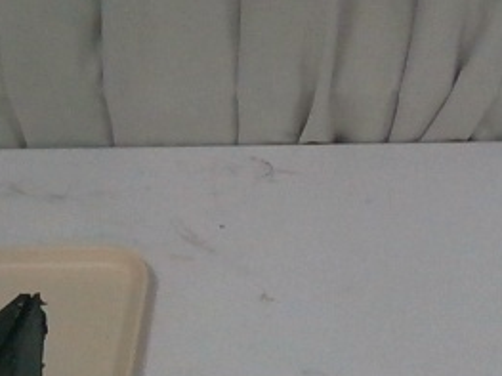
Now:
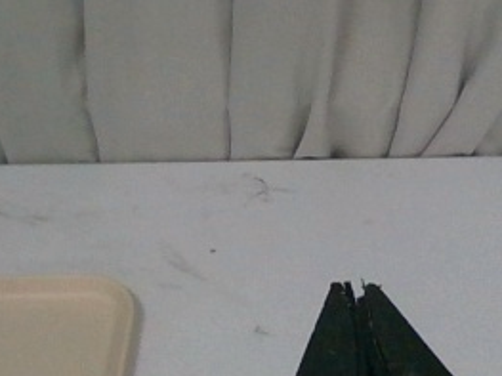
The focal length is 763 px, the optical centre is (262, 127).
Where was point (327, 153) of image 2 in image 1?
[330, 138]
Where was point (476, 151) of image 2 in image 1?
[472, 137]
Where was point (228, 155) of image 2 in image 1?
[236, 140]
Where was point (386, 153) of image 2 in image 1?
[386, 138]
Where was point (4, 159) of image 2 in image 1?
[24, 143]
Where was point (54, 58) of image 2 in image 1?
[73, 45]
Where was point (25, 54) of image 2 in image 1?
[46, 41]
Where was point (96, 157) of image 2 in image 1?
[111, 141]
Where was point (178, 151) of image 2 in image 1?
[189, 136]
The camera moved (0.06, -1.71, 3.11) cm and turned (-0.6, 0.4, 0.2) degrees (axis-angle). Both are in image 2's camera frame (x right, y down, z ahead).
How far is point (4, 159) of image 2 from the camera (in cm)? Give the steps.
Match in image 1: (24, 143)
Lens distortion: small
Corrected for the turn = (24, 143) rotated by (0.6, -0.4, -0.2) degrees = (18, 136)
Parallax in y = 136 - 159 = -23 px
Pixels from centre = 136 - 127 = 9 px
Depth = (focal length × move down - pixels from centre × move ahead) / parallax = (763 × (-1.71) - 9 × 3.11) / (-23) = (-1304.73 - 27.99) / (-23) = -1332.72 / (-23) = 57.9 cm
